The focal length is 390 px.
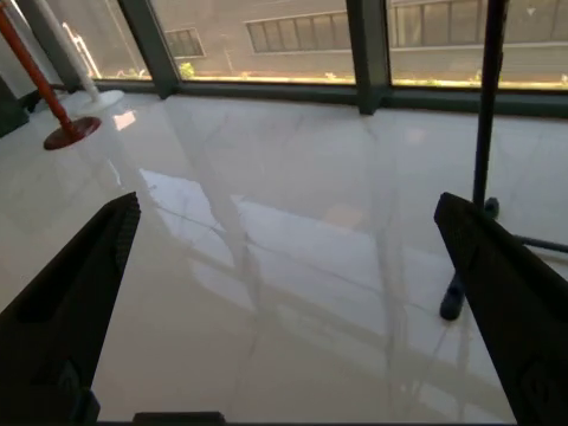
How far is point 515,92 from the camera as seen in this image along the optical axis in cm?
145.2

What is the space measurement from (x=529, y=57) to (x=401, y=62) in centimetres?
43.4

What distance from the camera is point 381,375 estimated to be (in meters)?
0.791

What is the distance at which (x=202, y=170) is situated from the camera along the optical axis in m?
1.561

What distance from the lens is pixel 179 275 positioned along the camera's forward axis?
111.5 cm

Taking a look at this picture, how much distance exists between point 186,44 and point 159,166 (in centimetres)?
90.6

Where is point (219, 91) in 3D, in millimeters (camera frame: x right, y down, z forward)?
(-364, -673, 2132)

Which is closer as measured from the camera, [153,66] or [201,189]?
[201,189]

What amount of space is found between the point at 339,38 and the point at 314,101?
0.281 m

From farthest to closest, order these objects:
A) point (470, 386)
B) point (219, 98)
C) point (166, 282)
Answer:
point (219, 98)
point (166, 282)
point (470, 386)

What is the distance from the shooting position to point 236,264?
112.8 cm

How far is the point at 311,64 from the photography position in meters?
1.837

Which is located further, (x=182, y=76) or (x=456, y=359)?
(x=182, y=76)

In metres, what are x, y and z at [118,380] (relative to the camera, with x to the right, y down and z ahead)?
(-0.388, 0.393, 0.872)

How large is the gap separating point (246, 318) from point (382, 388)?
0.344 meters

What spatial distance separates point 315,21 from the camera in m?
1.679

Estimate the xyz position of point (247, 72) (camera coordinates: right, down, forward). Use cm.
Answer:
(-20.1, -75.5, 208.1)

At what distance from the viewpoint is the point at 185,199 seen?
1.438m

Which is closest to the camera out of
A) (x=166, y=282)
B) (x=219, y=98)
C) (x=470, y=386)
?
(x=470, y=386)

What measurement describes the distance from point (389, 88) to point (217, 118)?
0.818m

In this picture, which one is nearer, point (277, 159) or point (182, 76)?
point (277, 159)

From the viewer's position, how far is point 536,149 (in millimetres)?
1261

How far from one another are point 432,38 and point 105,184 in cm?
144.7
